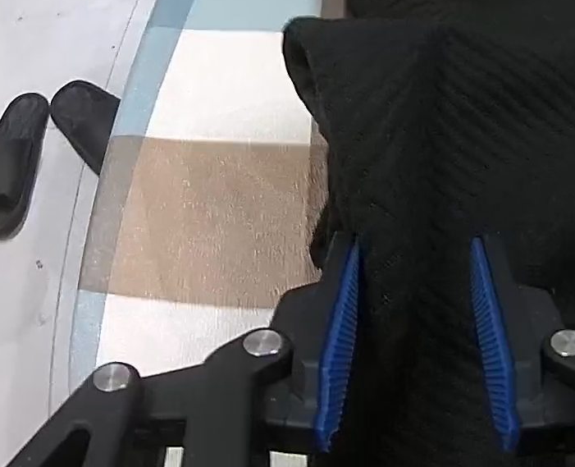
What depth would a depth sensor at the camera report for the spot at (517,121)? Reply in plain English. 16.0cm or so.
Is the spot at (476,14) set back farther from the camera than the spot at (23,129)? Return a boolean. False
The spot at (23,129) is how far from the spot at (384,328)? Reply in plain English. About 96.1cm apart.
What depth would a depth sensor at the camera report for the spot at (384,328)? Reply in plain English. Looks like 12.3cm.
Find the distance between the spot at (158,1) and the camera. Reply in plain English. I'd say 26.4cm.
how far is the spot at (517,121) from the spot at (158,1) in real life
Reply in plain English. Close to 21.0cm.
camera to the spot at (37,172) distance pls
Reply in plain English. 87.5cm, roughly.
